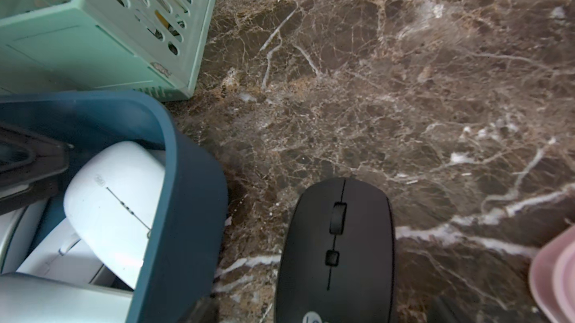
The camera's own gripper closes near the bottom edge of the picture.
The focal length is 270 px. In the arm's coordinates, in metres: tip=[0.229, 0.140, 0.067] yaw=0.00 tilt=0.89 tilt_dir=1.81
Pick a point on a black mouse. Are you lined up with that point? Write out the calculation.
Black mouse: pixel (335, 307)
Where the gripper would land, going straight down: (337, 307)
Offset right in the image ≈ -0.001 m
Offset up in the image ≈ 0.000 m
Image right, in the arm's axes = (cos(yaw), sin(yaw)) = (cos(0.00), sin(0.00)) = (1.000, 0.000)
Image up, in the arm's axes = (-sin(yaw), cos(yaw)) = (0.000, 1.000)
Move = offset right * image right + offset up * image up = -0.001 * (1.000, 0.000) + 0.000 * (0.000, 1.000) = (-0.001, 0.000) m
Target = tip + move = (0.229, 0.140) + (-0.001, 0.000) = (0.228, 0.140) m
Distance to move = sqrt((-0.001)^2 + 0.000^2) = 0.001 m
Lined up (within 0.02 m)? 0.001 < 0.02, so yes
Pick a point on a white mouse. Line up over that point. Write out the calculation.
White mouse: pixel (113, 193)
Where the gripper would land, going straight down: (337, 307)
Offset right in the image ≈ -0.130 m
Offset up in the image ≈ 0.053 m
Image right, in the arm's axes = (cos(yaw), sin(yaw)) = (cos(0.00), sin(0.00)) = (1.000, 0.000)
Image up, in the arm's axes = (-sin(yaw), cos(yaw)) = (0.000, 1.000)
Move = offset right * image right + offset up * image up = -0.130 * (1.000, 0.000) + 0.053 * (0.000, 1.000) = (-0.130, 0.053) m
Target = tip + move = (0.229, 0.140) + (-0.130, 0.053) = (0.099, 0.193) m
Distance to move = sqrt((-0.130)^2 + 0.053^2) = 0.140 m
Lined up to begin with (within 0.02 m)? 0.140 >= 0.02, so no
